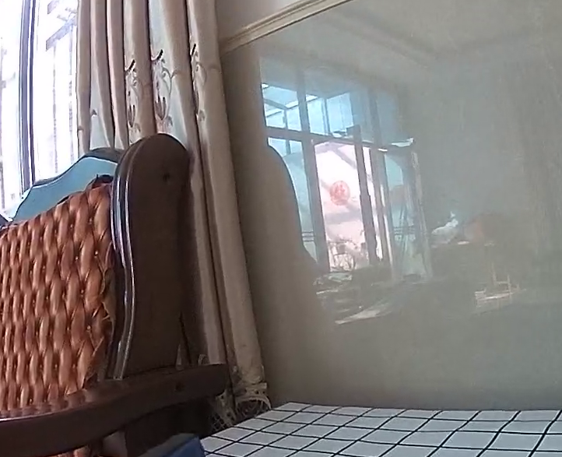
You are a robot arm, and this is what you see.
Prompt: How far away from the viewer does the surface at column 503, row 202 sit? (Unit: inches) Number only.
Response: 24.5

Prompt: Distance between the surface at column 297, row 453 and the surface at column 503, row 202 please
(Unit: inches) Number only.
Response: 14.0

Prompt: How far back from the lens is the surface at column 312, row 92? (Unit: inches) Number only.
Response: 31.4

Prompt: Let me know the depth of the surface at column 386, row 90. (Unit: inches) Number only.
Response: 28.4

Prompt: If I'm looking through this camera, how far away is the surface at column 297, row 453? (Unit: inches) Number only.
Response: 22.1

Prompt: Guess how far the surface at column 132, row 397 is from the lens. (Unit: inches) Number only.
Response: 26.2

